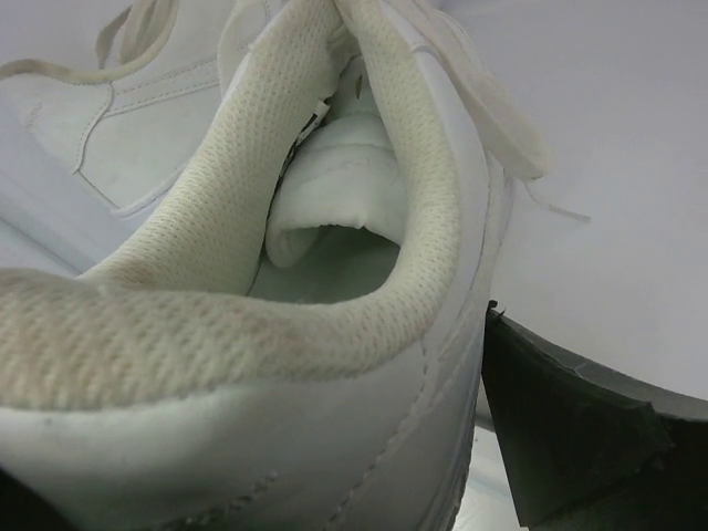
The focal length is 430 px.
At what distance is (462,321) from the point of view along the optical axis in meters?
0.09

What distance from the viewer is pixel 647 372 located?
249mm

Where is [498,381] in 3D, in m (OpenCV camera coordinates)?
(0.042, 0.033, 0.126)

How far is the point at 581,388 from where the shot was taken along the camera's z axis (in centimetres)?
8.2

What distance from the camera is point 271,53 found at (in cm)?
9.7

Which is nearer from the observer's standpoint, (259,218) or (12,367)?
(12,367)

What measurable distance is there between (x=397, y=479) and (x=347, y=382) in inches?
1.21

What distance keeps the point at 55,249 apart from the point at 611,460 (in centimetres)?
25.9

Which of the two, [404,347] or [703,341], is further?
[703,341]

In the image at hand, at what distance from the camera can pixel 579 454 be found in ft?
0.27

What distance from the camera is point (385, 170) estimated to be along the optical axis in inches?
4.03

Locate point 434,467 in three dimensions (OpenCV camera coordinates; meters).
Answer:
(0.017, 0.042, 0.090)

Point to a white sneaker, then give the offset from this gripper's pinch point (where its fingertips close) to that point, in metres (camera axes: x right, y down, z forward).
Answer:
[333, 166], offset (-0.003, -0.041, -0.044)

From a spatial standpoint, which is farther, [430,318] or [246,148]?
[246,148]

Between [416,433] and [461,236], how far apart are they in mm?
38

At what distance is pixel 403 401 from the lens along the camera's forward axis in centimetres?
7.4

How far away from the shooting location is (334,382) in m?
0.06

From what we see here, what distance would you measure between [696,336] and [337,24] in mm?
267
